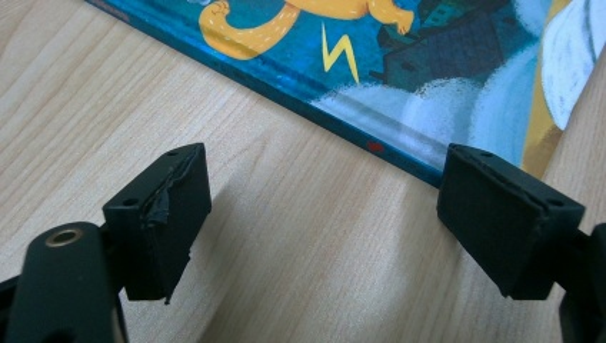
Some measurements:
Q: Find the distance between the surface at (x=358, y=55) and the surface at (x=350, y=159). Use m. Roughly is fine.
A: 0.04 metres.
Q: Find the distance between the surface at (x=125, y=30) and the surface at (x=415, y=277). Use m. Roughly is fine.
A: 0.15 metres.
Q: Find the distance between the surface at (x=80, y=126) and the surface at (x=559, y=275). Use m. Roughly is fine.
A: 0.15 metres.
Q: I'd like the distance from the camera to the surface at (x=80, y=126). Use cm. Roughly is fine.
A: 12 centimetres.
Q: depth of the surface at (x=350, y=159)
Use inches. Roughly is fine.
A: 4 inches.
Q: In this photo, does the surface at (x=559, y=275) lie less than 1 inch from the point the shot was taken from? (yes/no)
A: No.
